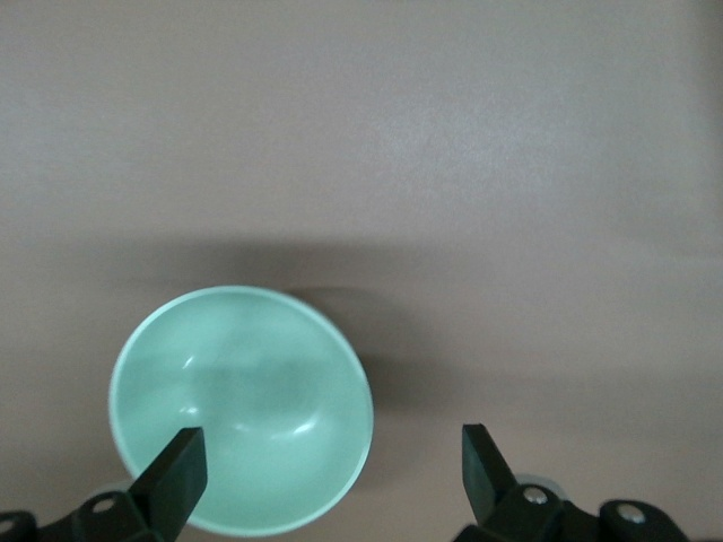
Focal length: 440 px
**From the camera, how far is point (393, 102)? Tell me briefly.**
Close to 241mm.

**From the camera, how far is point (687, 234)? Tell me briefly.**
Close to 246mm.

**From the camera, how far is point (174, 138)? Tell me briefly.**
Close to 249mm.

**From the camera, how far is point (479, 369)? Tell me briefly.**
Close to 264mm.

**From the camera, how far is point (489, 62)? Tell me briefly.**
Close to 235mm.

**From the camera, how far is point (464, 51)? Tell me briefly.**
Close to 235mm.

